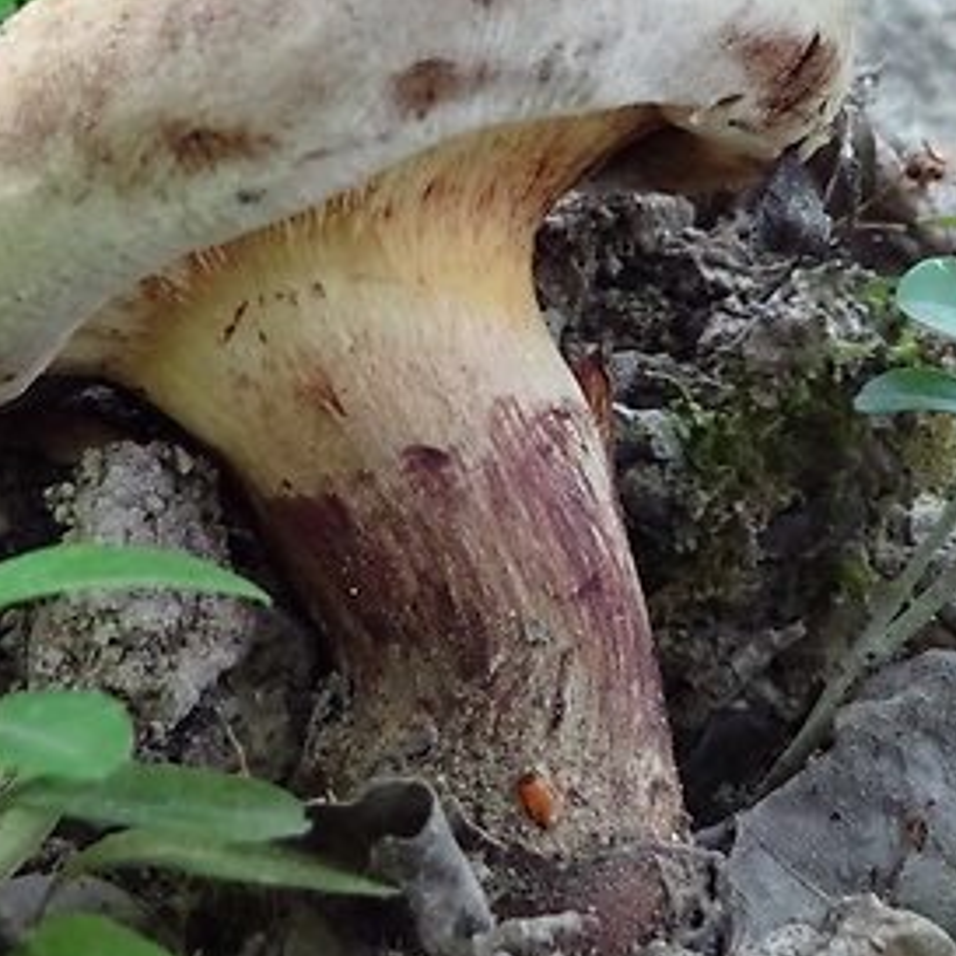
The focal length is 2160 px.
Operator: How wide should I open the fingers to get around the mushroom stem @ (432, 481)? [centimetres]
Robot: 3cm
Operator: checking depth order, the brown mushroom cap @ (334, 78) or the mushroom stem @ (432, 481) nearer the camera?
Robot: the brown mushroom cap
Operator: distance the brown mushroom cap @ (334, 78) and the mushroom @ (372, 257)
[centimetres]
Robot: 3cm
